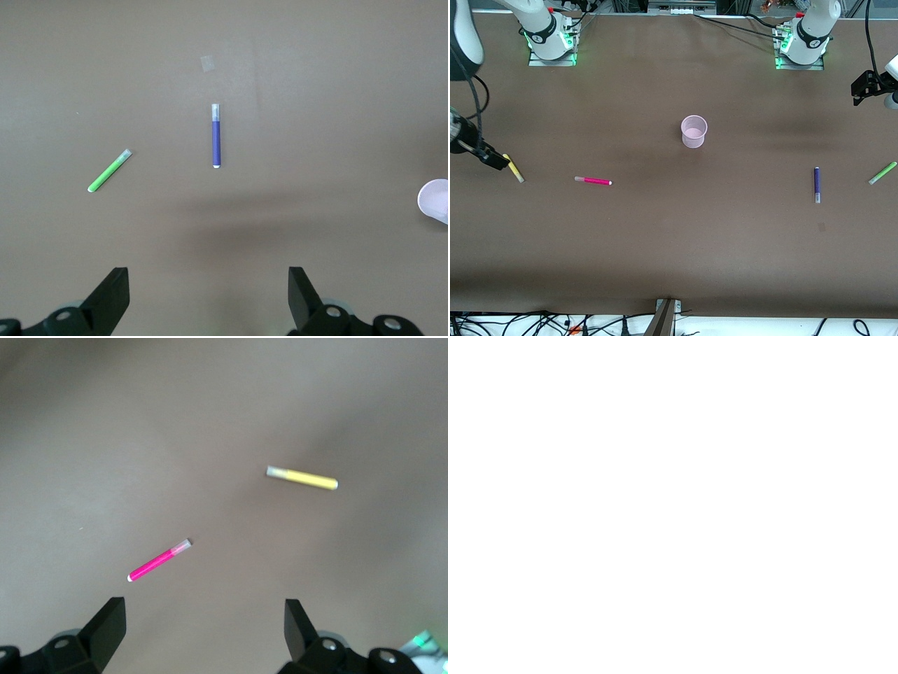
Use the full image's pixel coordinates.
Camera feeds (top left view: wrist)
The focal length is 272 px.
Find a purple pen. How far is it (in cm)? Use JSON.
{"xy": [215, 137], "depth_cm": 56.4}
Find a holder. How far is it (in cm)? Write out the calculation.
Position in the image: (434, 200)
Edge pixels: (432, 180), (432, 218)
Size in the image = 218 − 180 = 38 px
Physical size ≈ 7.6 cm
Depth = focal length × physical size / size in the image = 272 × 7.6 / 38 = 54.4 cm
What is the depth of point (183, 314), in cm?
63.6
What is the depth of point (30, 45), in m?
0.572
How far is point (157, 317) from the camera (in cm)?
64.3
